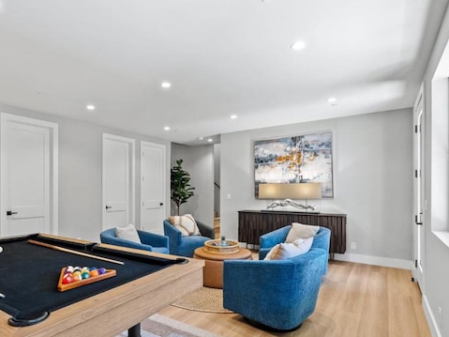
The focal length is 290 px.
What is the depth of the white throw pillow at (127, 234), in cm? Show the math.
Endpoints: (115, 230), (139, 236)
True size ≈ 31.7 cm
Apparent size = √((139 - 115)² + (236 - 230)²) = 25 px
Distance from the camera = focal length × true size / apparent size = 290 × 31.7 / 25 = 367.7 cm
